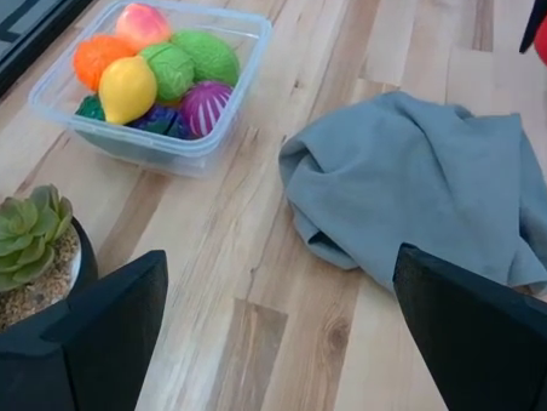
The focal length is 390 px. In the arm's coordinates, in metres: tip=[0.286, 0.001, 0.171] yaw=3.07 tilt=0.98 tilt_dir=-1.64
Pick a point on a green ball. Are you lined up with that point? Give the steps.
Green ball: pixel (218, 66)
Where the gripper would land, going straight down: (259, 388)
Error right in the image ~ -0.034 m
Error up in the image ~ 0.261 m
Image right, in the arm's axes = (cos(yaw), sin(yaw)) = (cos(3.07), sin(3.07)) = (-0.997, 0.072)
Image up, in the arm's axes = (-sin(yaw), cos(yaw)) = (-0.072, -0.997)
Move = error right * image right + error up * image up = -0.034 * (-0.997, 0.072) + 0.261 * (-0.072, -0.997) = (0.015, -0.263) m
Goal = tip + move = (0.286, 0.001) + (0.015, -0.263) = (0.301, -0.262) m
Length of the move = sqrt(0.015**2 + (-0.263)**2) = 0.263 m
Lined up (within 0.02 m)? 0.263 >= 0.02, so no
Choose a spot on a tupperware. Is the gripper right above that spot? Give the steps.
Tupperware: pixel (180, 157)
Where the gripper would land, going straight down: (259, 388)
Error right in the image ~ -0.059 m
Error up in the image ~ 0.158 m
Image right, in the arm's axes = (cos(yaw), sin(yaw)) = (cos(3.07), sin(3.07)) = (-0.997, 0.072)
Image up, in the arm's axes = (-sin(yaw), cos(yaw)) = (-0.072, -0.997)
Move = error right * image right + error up * image up = -0.059 * (-0.997, 0.072) + 0.158 * (-0.072, -0.997) = (0.047, -0.162) m
Goal = tip + move = (0.286, 0.001) + (0.047, -0.162) = (0.333, -0.161) m
Length of the move = sqrt(0.047**2 + (-0.162)**2) = 0.169 m
Lined up (within 0.02 m)? 0.169 >= 0.02, so no
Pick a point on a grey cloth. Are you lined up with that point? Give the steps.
Grey cloth: pixel (409, 172)
Where the gripper would land, going straight down: (259, 388)
Error right in the image ~ 0.113 m
Error up in the image ~ 0.137 m
Image right, in the arm's axes = (cos(yaw), sin(yaw)) = (cos(3.07), sin(3.07)) = (-0.997, 0.072)
Image up, in the arm's axes = (-sin(yaw), cos(yaw)) = (-0.072, -0.997)
Move = error right * image right + error up * image up = 0.113 * (-0.997, 0.072) + 0.137 * (-0.072, -0.997) = (-0.123, -0.128) m
Goal = tip + move = (0.286, 0.001) + (-0.123, -0.128) = (0.163, -0.127) m
Length of the move = sqrt((-0.123)**2 + (-0.128)**2) = 0.178 m
Lined up (within 0.02 m)? 0.178 >= 0.02, so no
